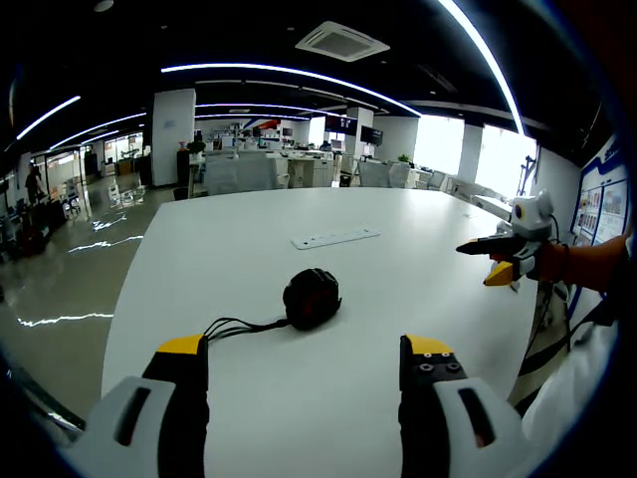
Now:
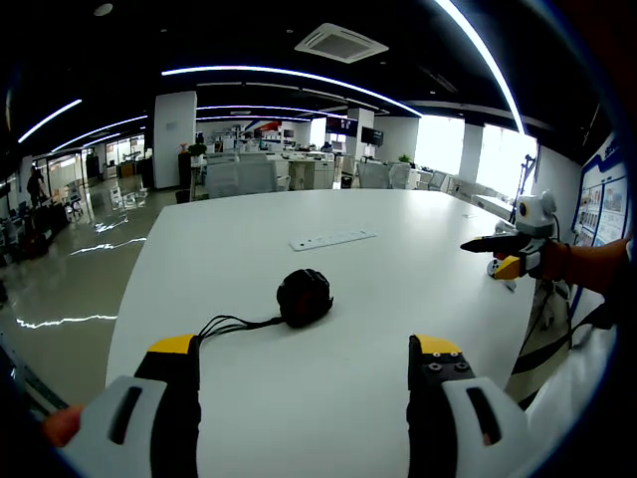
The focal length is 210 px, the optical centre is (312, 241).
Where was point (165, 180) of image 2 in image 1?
[163, 178]
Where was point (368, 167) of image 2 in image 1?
[368, 166]
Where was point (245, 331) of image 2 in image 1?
[249, 333]
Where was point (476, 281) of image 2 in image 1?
[478, 281]
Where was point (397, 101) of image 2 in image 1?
[397, 100]
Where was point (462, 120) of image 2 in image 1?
[461, 121]
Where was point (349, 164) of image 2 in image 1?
[348, 163]
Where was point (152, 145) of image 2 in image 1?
[151, 143]
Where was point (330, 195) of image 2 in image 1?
[331, 194]
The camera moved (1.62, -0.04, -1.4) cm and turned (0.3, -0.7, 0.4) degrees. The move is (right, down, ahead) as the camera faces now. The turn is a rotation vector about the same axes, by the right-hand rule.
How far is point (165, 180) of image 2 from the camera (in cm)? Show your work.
In image 1: (163, 178)
Lens distortion: too large to triangulate
Depth by eye ≈ 409.8 cm
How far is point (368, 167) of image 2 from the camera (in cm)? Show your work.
In image 1: (368, 166)
Lens distortion: small
With the camera's turn undone = (368, 166) rotated by (-0.3, 0.7, -0.4) degrees = (370, 167)
Disparity in x = 370 - 368 = 2 px, too small to triangulate
Depth by eye ≈ 169.6 cm
